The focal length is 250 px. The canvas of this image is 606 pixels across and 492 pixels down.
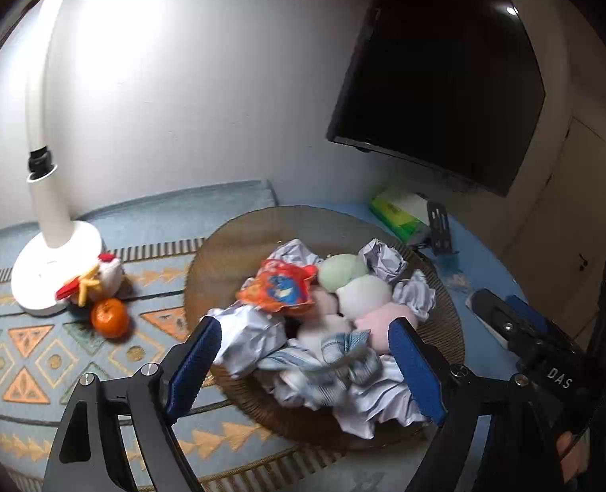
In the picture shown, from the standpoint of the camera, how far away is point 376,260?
0.260 metres

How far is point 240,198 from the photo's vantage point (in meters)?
0.379

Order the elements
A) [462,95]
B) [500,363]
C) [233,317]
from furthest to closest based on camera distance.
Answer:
[462,95] > [500,363] > [233,317]

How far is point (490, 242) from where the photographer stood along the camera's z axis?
1094mm

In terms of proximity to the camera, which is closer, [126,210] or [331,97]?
[126,210]

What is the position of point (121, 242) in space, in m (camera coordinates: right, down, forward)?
(-0.249, -0.008, 0.268)

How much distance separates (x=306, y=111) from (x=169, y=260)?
0.299 metres

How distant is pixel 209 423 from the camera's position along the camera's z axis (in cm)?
15.1

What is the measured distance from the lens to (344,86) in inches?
9.89

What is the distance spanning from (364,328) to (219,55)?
35.7 cm

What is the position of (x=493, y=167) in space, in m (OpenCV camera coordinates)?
(0.509, -0.215, 0.485)

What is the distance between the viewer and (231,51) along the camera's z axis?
237 mm

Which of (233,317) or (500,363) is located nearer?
(233,317)

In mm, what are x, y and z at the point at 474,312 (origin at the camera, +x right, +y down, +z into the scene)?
(309, 117, 351)

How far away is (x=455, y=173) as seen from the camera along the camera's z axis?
1.399 feet

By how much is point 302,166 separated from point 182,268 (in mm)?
265

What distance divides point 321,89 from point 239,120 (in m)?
0.139

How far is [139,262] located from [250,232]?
150 mm

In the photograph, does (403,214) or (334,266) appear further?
(403,214)

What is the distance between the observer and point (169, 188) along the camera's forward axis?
1.068 feet

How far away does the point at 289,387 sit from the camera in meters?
0.138

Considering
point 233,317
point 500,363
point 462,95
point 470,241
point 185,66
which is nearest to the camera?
point 233,317

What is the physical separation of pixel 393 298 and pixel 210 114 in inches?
12.68
